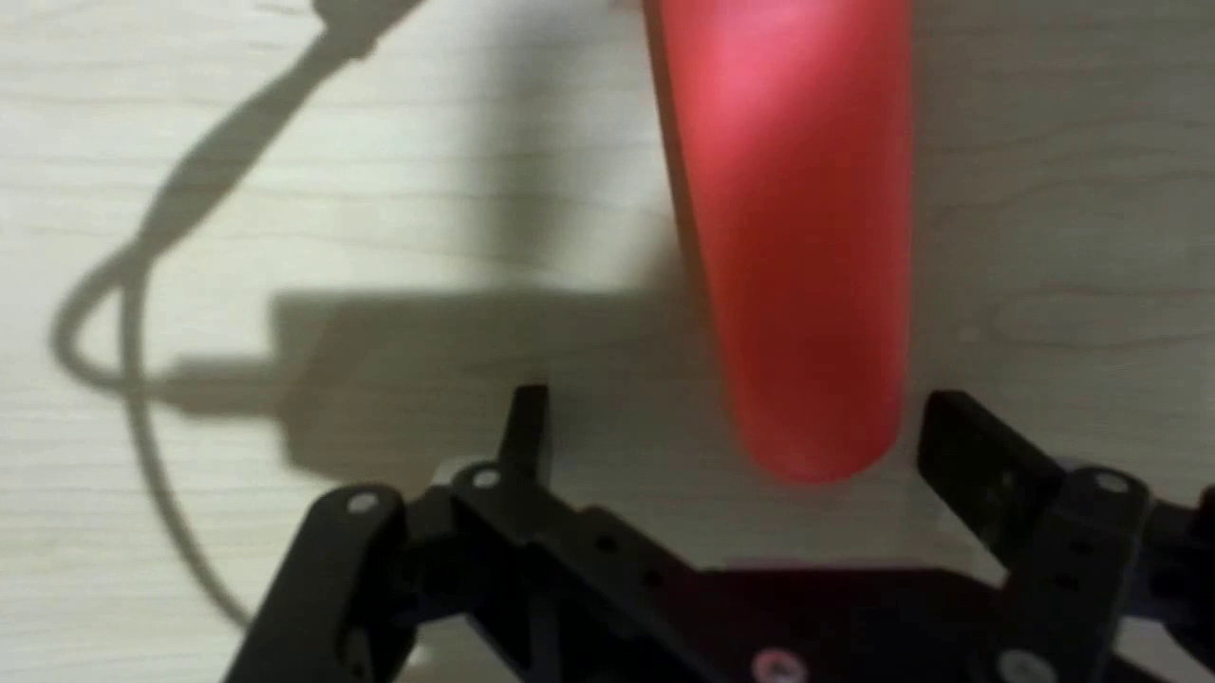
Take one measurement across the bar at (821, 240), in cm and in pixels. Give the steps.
Actual size: about 4.5 cm
Opposite edges: (681, 242), (910, 240)
Size in pixels = sqrt((910 - 681)^2 + (242 - 240)^2) = 229 px
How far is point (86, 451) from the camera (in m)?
0.166
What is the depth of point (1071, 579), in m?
0.085
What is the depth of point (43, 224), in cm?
15.0
